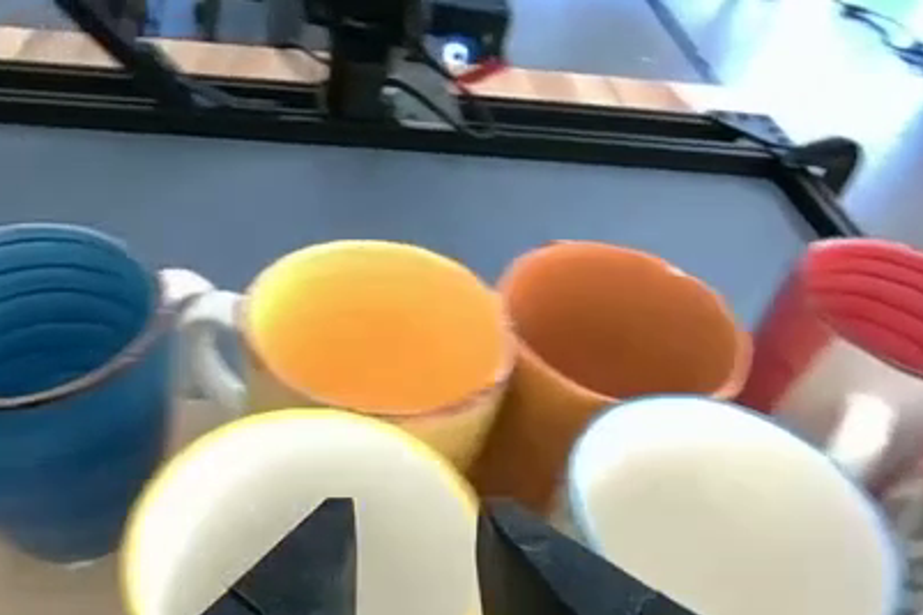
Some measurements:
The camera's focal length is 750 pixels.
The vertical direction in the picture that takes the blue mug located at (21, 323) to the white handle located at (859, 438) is down.
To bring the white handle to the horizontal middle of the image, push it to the left.
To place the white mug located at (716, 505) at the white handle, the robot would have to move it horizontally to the right in the image.
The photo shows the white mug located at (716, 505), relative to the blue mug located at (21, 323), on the right.
